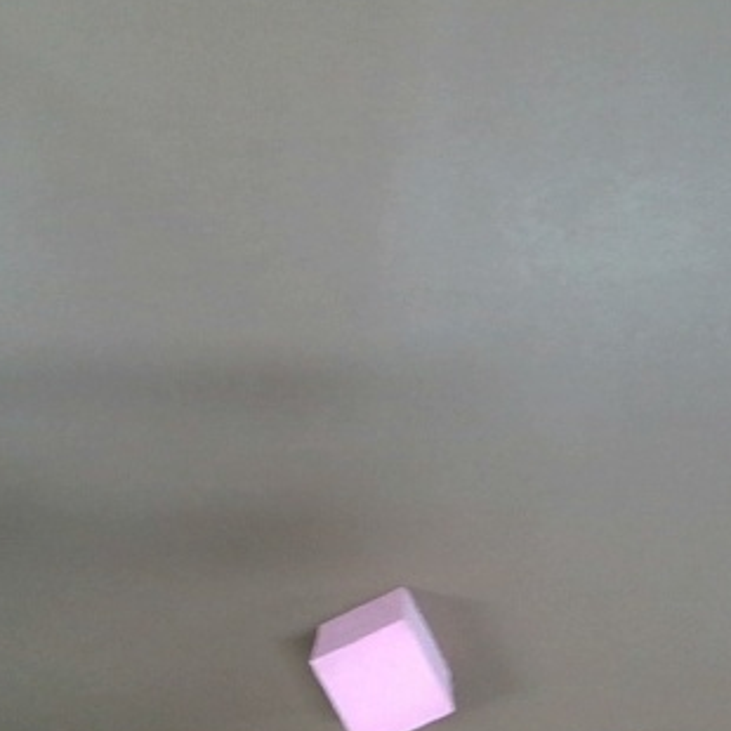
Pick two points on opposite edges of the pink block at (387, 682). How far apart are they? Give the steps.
Actual size ≈ 7.8 cm
Edge pixels: (352, 612), (411, 730)
Size in pixels = √((411 − 352)² + (730 − 612)²) = 132 px
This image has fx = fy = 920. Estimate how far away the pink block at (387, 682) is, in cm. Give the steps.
Distance from the camera = focal length × actual size / size in pixels = 920 × 7.8 / 132 = 54.4 cm
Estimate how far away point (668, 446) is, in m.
0.553
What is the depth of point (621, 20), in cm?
52.1
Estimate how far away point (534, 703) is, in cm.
57.6
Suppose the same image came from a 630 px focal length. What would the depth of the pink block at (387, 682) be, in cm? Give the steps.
Distance from the camera = focal length × actual size / size in pixels = 630 × 7.8 / 132 = 37.2 cm
